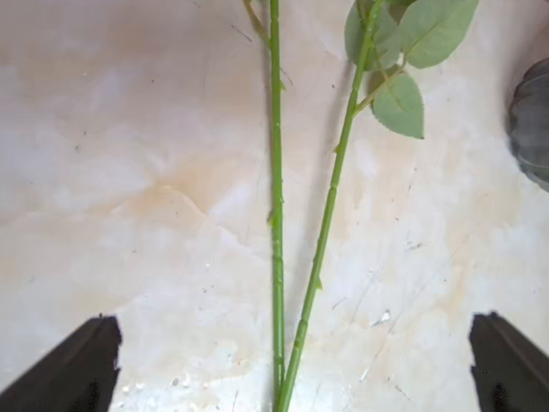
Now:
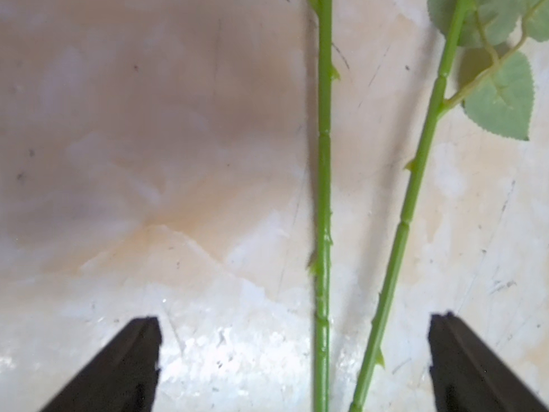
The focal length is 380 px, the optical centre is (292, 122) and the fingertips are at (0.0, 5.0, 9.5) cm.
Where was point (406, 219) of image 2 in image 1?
[333, 186]
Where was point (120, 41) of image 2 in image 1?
[144, 64]
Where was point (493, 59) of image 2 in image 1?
[384, 77]
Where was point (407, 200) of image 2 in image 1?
[334, 173]
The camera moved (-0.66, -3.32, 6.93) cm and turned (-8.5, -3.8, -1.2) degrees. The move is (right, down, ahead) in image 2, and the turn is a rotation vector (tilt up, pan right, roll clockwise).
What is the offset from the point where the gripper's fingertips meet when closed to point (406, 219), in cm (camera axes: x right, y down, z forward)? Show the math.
In image 1: (333, 186)
Lens distortion: small
With the camera's turn undone = (333, 186) rotated by (8.5, 3.8, 1.2) degrees = (357, 130)
Parallax in y = 130 - 219 = -89 px
Pixels from centre = 130 - 122 = 8 px
Depth = (focal length * move down - pixels from centre * move ahead) / parallax = (380 * (-3.32) - 8 * 6.93) / (-89) = (-1261.6 - 55.44) / (-89) = -1317.04 / (-89) = 14.8 cm
Right of the camera: about 4.4 cm
Down from the camera: about 3.5 cm
Offset = (right, down, depth) - fingertips = (4.4, 3.5, 14.8) - (0.0, 5.0, 9.5) = (4.4, -1.5, 5.3) cm
Between the fingers? no
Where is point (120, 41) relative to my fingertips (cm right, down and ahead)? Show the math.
In image 1: (144, 64)
Lens distortion: small
With the camera's turn undone = (144, 64) rotated by (8.5, 3.8, 1.2) degrees = (170, 4)
Parallax in x = 170 - 120 = 50 px
Pixels from centre = 170 - 292 = -122 px
Depth = (focal length * move right - pixels from centre * move ahead) / parallax = (380 * (-0.66) - (-122) * 6.93) / 50 = (-250.8 - (-845.46)) / 50 = 594.66 / 50 = 11.9 cm
Right of the camera = (x - centre x) * depth / focal length = (120 - 292) * 11.9 / 380 = -5.4 cm
Down from the camera = (y - centre y) * depth / focal length = (41 - 122) * 11.9 / 380 = -2.5 cm
Offset = (right, down, depth) - fingertips = (-5.4, -2.5, 11.9) - (0.0, 5.0, 9.5) = (-5.4, -7.5, 2.4) cm
Between the fingers? no
